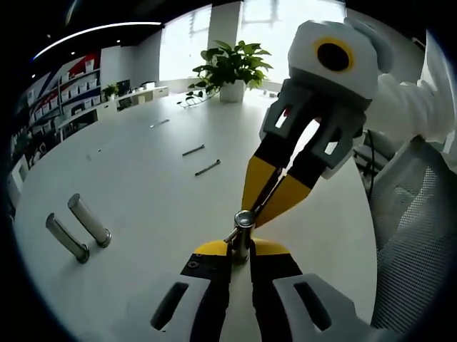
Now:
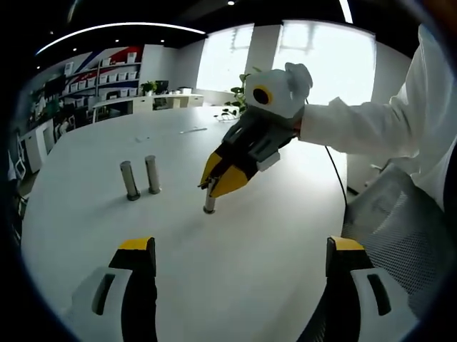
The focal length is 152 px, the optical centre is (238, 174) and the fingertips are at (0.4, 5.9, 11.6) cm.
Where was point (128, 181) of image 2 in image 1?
[64, 239]
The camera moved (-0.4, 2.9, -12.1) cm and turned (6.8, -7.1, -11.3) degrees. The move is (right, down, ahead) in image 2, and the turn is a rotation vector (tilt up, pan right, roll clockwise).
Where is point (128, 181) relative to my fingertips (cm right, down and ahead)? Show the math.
Match in image 1: (64, 239)
Lens distortion: too large to triangulate
Depth by eye ~ 19.5 cm
Right of the camera ~ -17.5 cm
Down from the camera ~ 1.2 cm
Offset = (right, down, depth) - fingertips = (-17.5, 1.2, 19.5) - (0.4, 5.9, 11.6) = (-17.9, -4.7, 7.9) cm
Between the fingers? no
